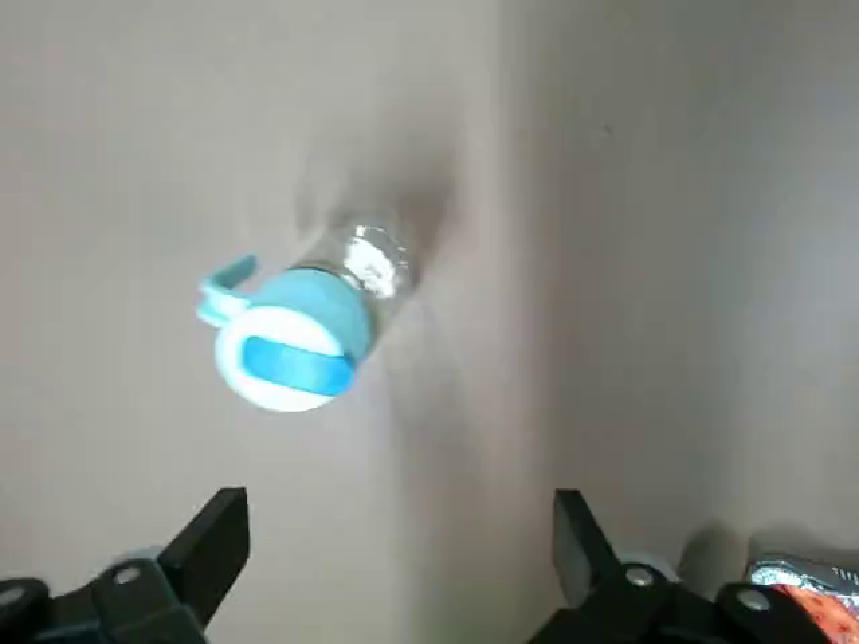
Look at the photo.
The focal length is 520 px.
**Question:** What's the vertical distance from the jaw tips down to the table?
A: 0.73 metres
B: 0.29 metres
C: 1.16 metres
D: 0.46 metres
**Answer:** B

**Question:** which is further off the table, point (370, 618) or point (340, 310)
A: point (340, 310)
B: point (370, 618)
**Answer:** A

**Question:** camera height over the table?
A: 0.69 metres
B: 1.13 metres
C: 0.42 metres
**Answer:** C

